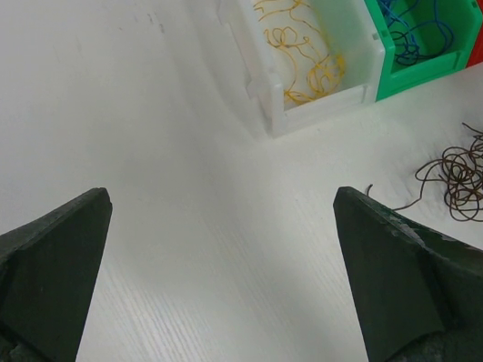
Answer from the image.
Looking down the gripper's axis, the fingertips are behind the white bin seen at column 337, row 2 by 28.9 centimetres.
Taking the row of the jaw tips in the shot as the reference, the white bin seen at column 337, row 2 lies above it.
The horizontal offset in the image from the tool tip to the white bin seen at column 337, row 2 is 11.8 centimetres right.
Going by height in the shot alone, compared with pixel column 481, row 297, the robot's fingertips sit higher.
